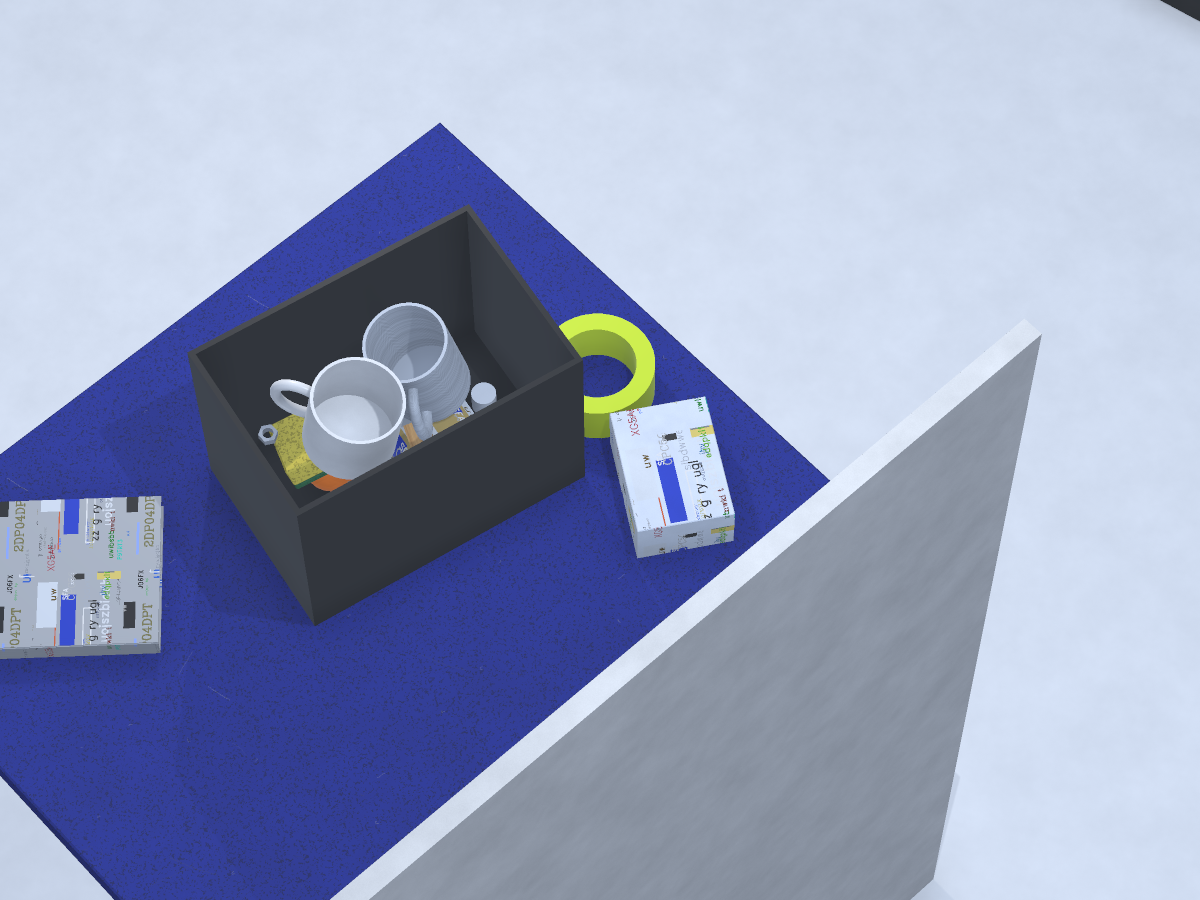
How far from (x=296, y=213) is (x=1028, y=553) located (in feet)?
3.225

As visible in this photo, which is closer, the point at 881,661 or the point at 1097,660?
the point at 881,661

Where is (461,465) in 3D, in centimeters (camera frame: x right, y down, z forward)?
(-12.7, 1.4, 333.2)

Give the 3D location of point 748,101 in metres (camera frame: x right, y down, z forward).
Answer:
(0.184, -0.432, 4.508)

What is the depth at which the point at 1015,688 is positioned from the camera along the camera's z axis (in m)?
4.117

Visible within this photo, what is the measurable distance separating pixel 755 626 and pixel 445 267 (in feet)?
2.086

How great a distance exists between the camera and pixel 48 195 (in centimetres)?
444.5

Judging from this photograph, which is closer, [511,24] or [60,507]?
[60,507]

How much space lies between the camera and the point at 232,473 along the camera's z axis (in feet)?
11.188

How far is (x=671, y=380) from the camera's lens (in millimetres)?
3549

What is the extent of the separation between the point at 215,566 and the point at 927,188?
1.325 metres

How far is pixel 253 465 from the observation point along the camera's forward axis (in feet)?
10.808

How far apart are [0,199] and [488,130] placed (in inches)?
23.73

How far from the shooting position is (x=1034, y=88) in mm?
4516

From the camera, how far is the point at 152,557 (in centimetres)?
343.2

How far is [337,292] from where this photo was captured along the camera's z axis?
3.367m

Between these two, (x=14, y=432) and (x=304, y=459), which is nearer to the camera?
(x=304, y=459)

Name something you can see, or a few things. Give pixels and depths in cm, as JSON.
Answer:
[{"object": "cap", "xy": [482, 396], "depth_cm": 351.2}]
